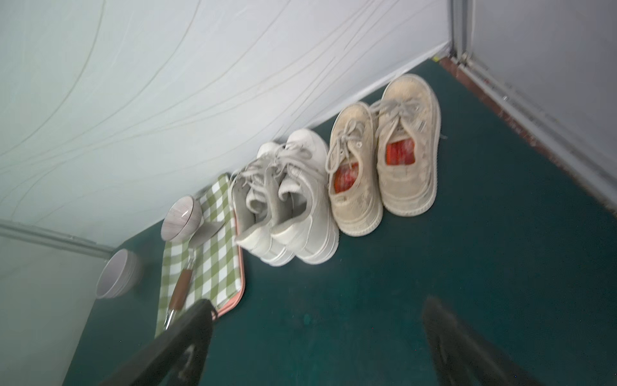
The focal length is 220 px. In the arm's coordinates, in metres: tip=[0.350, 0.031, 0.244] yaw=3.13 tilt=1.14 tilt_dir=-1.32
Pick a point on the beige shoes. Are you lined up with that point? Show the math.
Beige shoes: at (361, 200)
Where the gripper would land if it went straight down: (407, 339)
Offset right in the image ≈ -0.017 m
Offset up in the image ≈ 0.155 m
Image right, in the arm's axes = (cos(yaw), sin(yaw)) = (cos(3.13), sin(3.13)) = (-1.000, 0.012)
Image up, in the arm's axes = (-sin(yaw), cos(yaw)) = (-0.012, -1.000)
Move = offset right × image right + offset up × image up = -0.017 × (-1.000, 0.012) + 0.155 × (-0.012, -1.000) = (0.015, -0.155) m
Target = tip + move = (0.350, 0.031) + (0.015, -0.155) = (0.365, -0.124) m
Distance to move = √(0.015² + (-0.155)²) = 0.156 m
Lined up (within 0.02 m)? 0.156 ≥ 0.02, so no
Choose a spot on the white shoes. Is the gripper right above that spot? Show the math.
White shoes: at (300, 227)
Where the gripper would land if it went straight down: (407, 339)
Offset right in the image ≈ -0.095 m
Offset up in the image ≈ 0.119 m
Image right, in the arm's axes = (cos(yaw), sin(yaw)) = (cos(3.13), sin(3.13)) = (-1.000, 0.012)
Image up, in the arm's axes = (-sin(yaw), cos(yaw)) = (-0.012, -1.000)
Move = offset right × image right + offset up × image up = -0.095 × (-1.000, 0.012) + 0.119 × (-0.012, -1.000) = (0.094, -0.120) m
Target = tip + move = (0.350, 0.031) + (0.094, -0.120) = (0.444, -0.089) m
Distance to move = √(0.094² + (-0.120)²) = 0.152 m
Lined up (within 0.02 m)? 0.152 ≥ 0.02, so no
